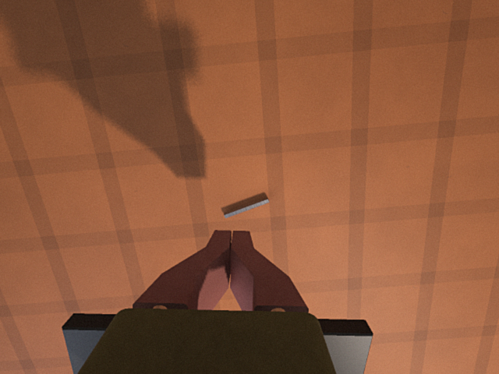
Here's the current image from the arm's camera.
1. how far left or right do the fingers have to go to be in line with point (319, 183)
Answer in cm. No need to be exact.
6 cm right
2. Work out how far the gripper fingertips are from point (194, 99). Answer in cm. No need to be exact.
9 cm
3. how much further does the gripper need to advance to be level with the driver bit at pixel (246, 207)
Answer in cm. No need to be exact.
4 cm
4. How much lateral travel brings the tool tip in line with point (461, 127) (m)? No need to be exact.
0.15 m right
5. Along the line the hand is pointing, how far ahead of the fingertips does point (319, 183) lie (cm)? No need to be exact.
4 cm
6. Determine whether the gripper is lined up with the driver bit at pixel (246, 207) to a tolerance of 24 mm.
Yes
